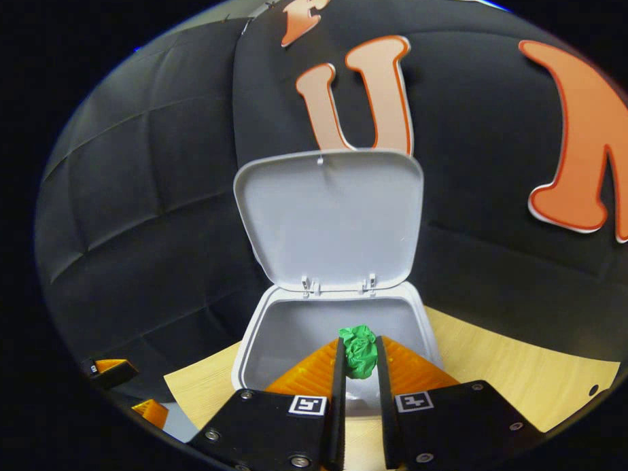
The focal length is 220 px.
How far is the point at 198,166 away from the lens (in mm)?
677

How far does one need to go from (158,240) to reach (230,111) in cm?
51.9

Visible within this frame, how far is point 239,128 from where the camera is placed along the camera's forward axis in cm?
57.1

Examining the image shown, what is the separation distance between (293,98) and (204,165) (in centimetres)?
39.1

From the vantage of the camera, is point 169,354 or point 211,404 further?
point 169,354

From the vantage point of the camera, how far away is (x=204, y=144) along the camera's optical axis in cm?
64.3

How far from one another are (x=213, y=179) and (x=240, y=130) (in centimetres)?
21.2

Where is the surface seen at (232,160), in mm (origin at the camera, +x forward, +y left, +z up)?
(634, 258, 267)

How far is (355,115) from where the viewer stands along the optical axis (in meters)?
0.429

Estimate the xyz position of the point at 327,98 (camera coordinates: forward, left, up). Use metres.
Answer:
(0.429, -0.018, 0.363)

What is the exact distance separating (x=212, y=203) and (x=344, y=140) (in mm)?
507

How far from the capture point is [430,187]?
442 millimetres

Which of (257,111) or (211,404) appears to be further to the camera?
(257,111)

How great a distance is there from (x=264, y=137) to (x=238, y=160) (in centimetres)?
11.8

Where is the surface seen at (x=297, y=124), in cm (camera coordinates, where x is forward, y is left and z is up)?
(50.1, 5.1, 31.6)

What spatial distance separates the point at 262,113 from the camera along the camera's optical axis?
520mm

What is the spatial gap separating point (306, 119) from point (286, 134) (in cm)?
6.8

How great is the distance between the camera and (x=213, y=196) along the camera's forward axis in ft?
2.362

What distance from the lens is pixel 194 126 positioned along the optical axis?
0.625 m

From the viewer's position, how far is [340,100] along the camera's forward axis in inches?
16.64
